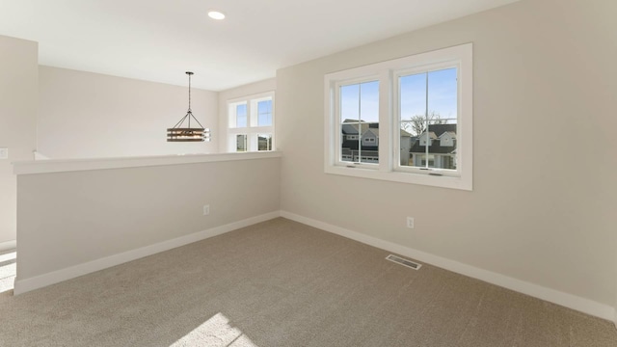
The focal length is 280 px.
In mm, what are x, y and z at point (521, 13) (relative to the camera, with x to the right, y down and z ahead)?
(1762, -1330, 2285)

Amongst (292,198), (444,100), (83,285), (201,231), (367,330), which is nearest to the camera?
(367,330)

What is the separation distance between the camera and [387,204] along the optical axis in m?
3.26

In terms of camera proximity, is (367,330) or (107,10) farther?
(107,10)

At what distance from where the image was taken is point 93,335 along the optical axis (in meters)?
1.78

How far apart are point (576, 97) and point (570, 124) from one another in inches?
7.9

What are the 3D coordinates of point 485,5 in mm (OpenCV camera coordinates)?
(1525, -1450, 2377)

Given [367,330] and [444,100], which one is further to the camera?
[444,100]

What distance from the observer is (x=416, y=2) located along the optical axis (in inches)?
92.4

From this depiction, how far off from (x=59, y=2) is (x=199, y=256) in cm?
266

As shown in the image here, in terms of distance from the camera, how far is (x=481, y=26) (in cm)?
249

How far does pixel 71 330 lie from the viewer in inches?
72.2

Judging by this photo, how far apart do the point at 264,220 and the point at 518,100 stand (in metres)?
3.49

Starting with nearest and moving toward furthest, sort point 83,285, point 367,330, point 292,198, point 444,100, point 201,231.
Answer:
1. point 367,330
2. point 83,285
3. point 444,100
4. point 201,231
5. point 292,198

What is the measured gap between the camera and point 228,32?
3.00 metres

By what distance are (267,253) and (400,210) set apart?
159 centimetres

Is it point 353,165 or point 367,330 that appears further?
point 353,165

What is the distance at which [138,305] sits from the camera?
2.13 meters

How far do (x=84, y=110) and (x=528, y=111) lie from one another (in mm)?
6140

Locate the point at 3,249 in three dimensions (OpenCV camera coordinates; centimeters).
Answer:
(-356, 88, 322)

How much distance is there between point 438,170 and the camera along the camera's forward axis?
2.95 m

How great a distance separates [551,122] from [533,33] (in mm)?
744

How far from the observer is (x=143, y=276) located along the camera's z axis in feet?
8.49
